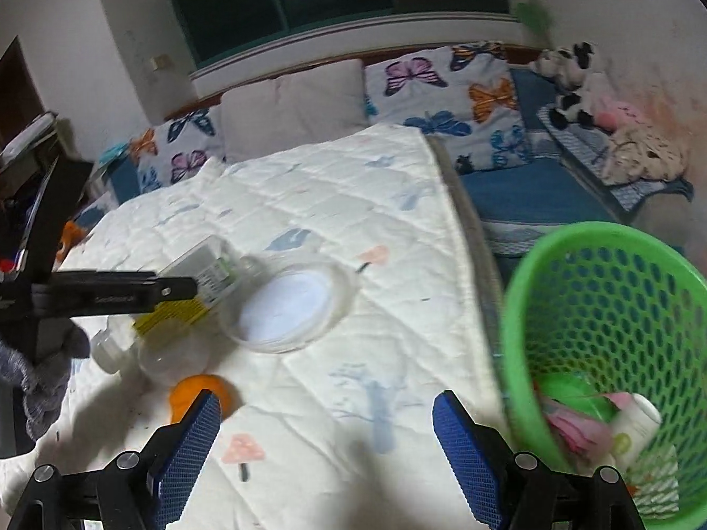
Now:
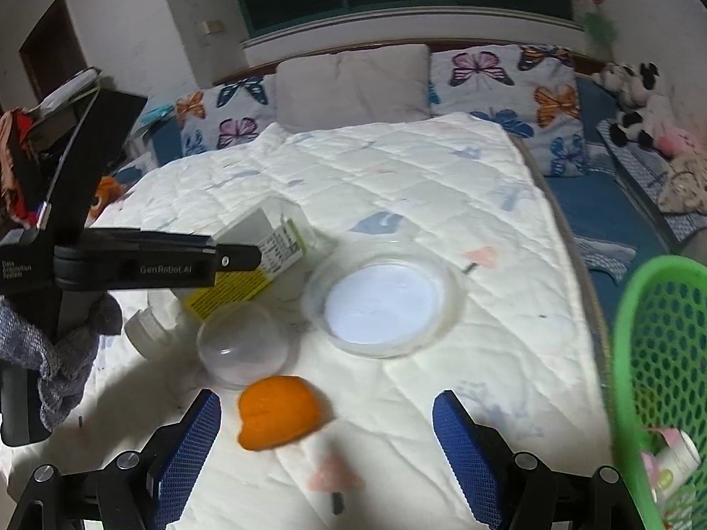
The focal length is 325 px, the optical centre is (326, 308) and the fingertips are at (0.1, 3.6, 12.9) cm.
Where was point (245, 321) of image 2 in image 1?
[175, 335]
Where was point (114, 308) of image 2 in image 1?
[82, 335]
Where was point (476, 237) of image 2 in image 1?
[371, 239]
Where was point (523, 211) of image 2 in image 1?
[423, 208]
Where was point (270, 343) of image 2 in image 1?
[195, 350]
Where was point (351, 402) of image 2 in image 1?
[255, 390]
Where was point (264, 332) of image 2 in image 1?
[190, 342]
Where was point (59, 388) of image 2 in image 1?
[41, 403]
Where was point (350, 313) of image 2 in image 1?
[258, 319]
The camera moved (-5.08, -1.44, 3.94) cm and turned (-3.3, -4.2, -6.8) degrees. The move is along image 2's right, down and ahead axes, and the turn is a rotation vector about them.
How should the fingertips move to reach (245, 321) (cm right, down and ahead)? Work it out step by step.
In image 1: (175, 335)
Lens distortion: too large to triangulate
Depth by eye ~ 20.7 cm
Right of the camera ~ -5.3 cm
Down from the camera ~ 0.9 cm
From the fingertips = (right, down, depth) - fingertips = (-5.3, 0.9, 20.7) - (0.1, 3.6, 12.9) = (-5.4, -2.7, 7.8) cm
Between the fingers? no
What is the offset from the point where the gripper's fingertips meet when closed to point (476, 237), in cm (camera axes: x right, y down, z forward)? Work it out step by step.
In image 1: (371, 239)
Lens distortion: too large to triangulate
Depth by eye ~ 24.0 cm
Right of the camera ~ 12.2 cm
Down from the camera ~ -5.7 cm
From the fingertips = (right, down, depth) - fingertips = (12.2, -5.7, 24.0) - (0.1, 3.6, 12.9) = (12.1, -9.3, 11.1) cm
Between the fingers? no
